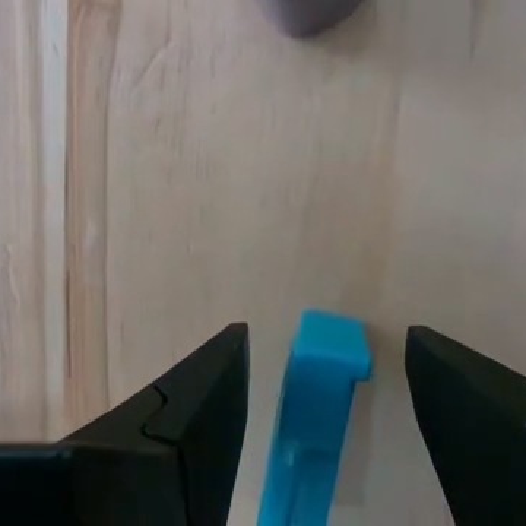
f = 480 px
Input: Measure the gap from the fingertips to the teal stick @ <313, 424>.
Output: 0.017 metres.
